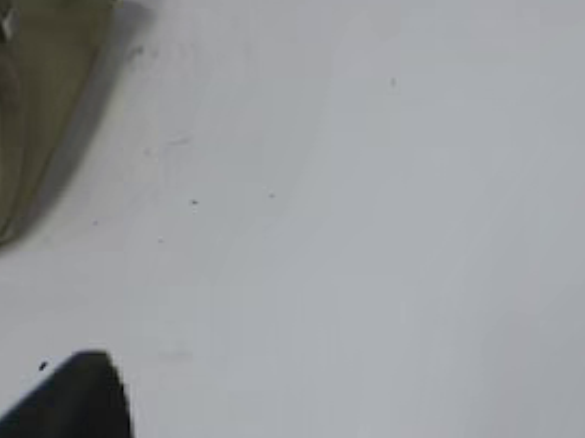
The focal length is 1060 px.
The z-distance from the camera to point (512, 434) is 33.9 cm.
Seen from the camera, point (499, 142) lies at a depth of 40.2 cm.
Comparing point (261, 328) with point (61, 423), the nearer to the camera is point (61, 423).
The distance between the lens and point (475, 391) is 34.9 cm.
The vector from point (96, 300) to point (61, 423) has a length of 30.0 cm.
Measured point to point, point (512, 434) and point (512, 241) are 7.3 cm apart.
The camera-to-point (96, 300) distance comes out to 39.8 cm.
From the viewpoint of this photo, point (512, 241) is 37.8 cm away.
